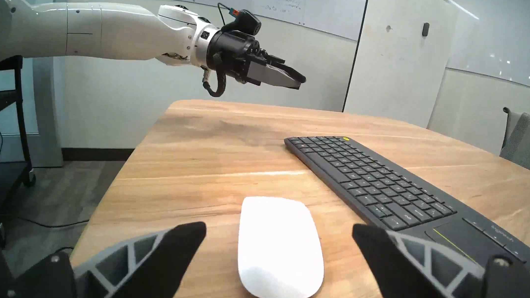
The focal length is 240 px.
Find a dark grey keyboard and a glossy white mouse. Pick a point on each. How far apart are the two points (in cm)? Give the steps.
Dark grey keyboard: pixel (393, 185), depth ≈ 28.2 cm
Glossy white mouse: pixel (278, 248), depth ≈ 16.6 cm
Gap across the image ≈ 14.3 cm
Depth gap = 28.2 - 16.6 = 11.6 cm
Total distance = √(gap across the image² + depth gap²) = √(14.3² + 11.6²) = 18.4 cm
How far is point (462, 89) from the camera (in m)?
2.395
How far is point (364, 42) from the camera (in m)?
1.938
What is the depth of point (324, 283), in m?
0.156
